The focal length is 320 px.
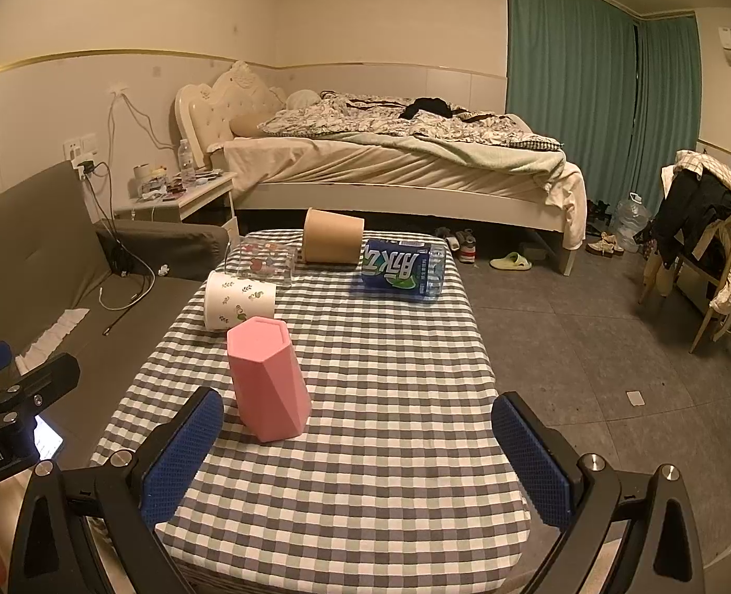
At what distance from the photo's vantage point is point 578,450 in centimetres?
71.3

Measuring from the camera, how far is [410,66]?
7.391 ft

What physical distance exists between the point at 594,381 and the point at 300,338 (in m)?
1.10

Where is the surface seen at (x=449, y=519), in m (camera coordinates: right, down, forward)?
(0.064, 0.167, 0.195)

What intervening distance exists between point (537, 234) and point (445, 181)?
2.851ft

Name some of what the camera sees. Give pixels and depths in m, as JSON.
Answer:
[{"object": "pink cup", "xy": [268, 379], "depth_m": 0.217}]

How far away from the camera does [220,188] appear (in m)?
1.29

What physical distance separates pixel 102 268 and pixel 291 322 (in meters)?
0.93

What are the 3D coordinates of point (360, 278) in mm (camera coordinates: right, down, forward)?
(-7, -28, 478)

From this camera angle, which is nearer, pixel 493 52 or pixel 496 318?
pixel 496 318

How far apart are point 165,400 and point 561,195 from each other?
1.68 m

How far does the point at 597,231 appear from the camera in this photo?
2.15 m

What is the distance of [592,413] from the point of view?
816 millimetres

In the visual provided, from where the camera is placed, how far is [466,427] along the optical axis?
0.878 ft

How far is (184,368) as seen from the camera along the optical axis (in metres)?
0.31

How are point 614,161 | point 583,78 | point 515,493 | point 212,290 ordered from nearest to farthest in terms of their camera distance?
point 515,493
point 212,290
point 583,78
point 614,161

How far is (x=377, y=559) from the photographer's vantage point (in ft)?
0.55

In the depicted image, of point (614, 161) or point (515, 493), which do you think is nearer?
point (515, 493)
